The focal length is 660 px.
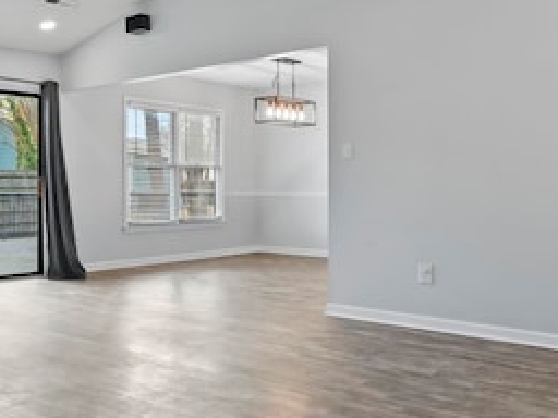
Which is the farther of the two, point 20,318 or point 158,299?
point 158,299

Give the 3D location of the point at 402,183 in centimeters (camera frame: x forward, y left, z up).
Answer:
(533, -88, 20)

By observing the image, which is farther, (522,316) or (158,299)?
(158,299)

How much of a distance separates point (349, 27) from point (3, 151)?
13.8 feet

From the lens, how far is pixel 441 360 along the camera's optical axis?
174 inches

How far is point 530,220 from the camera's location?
4870mm

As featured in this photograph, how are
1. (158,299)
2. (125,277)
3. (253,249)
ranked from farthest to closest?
(253,249), (125,277), (158,299)

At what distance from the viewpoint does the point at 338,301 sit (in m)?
5.65

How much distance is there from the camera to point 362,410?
3.38 metres

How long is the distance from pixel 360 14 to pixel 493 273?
7.15 feet

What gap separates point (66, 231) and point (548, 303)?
196 inches

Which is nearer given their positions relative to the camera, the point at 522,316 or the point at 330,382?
the point at 330,382

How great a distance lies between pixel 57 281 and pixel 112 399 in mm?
4234

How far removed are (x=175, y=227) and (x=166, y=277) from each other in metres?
1.72

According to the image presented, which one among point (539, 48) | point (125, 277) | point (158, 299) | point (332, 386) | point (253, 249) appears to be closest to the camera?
point (332, 386)

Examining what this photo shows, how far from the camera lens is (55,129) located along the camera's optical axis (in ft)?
24.3

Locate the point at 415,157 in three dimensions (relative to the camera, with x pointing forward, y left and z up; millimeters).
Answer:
(5276, -967, 394)

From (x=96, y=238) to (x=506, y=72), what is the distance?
5.22 metres

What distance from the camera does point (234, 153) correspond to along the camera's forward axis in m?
10.5

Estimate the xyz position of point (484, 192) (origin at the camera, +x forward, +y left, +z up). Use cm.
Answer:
(503, -137, 13)

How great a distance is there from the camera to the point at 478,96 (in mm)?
5016

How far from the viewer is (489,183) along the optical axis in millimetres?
5005

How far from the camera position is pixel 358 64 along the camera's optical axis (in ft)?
17.9
